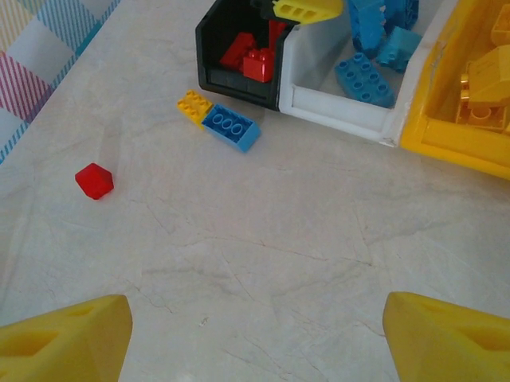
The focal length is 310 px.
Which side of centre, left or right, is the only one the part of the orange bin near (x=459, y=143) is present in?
Right.
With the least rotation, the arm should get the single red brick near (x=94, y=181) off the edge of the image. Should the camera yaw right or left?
Right.
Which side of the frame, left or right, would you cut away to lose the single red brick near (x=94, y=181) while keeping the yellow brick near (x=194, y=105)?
Left.
